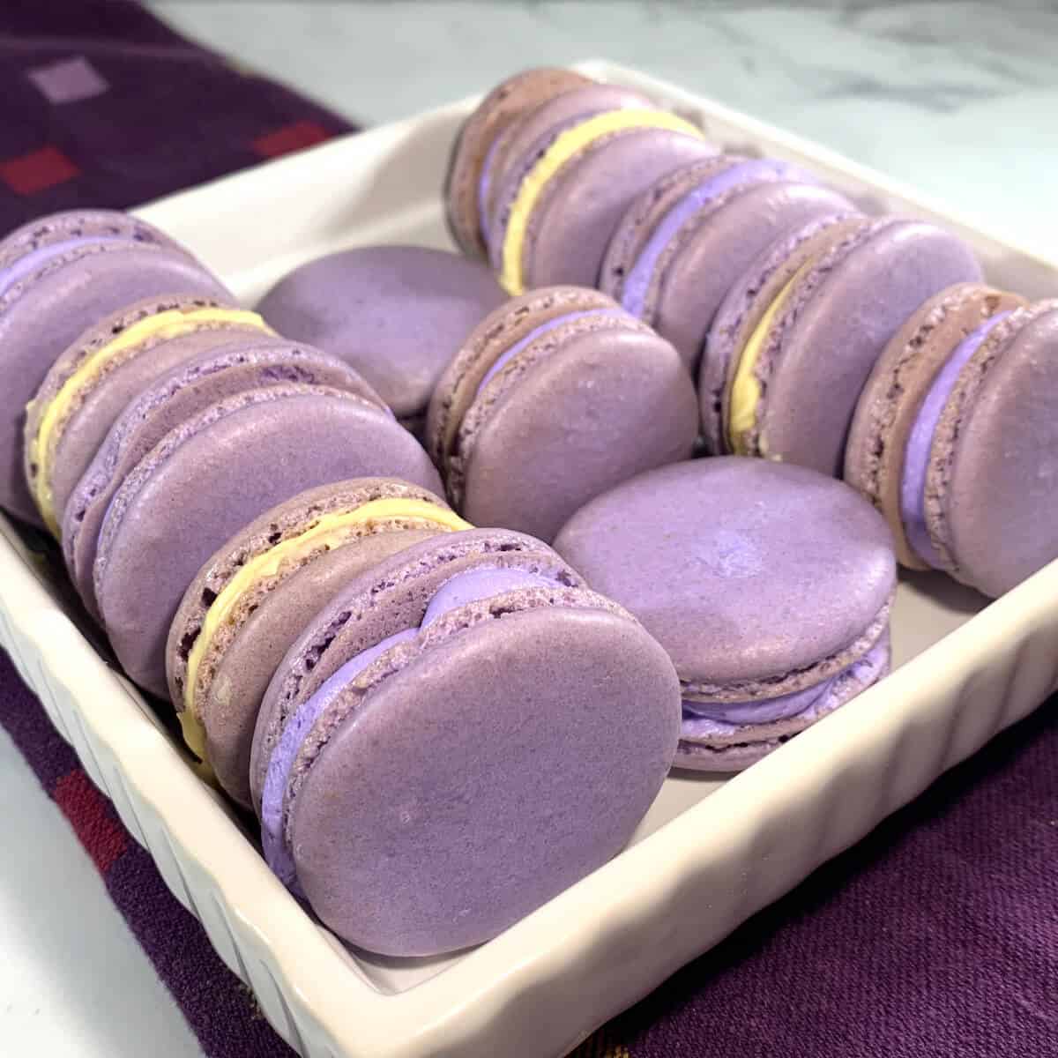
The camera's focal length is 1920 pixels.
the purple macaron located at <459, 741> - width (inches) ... 1.8
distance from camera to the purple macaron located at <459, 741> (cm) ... 19.6
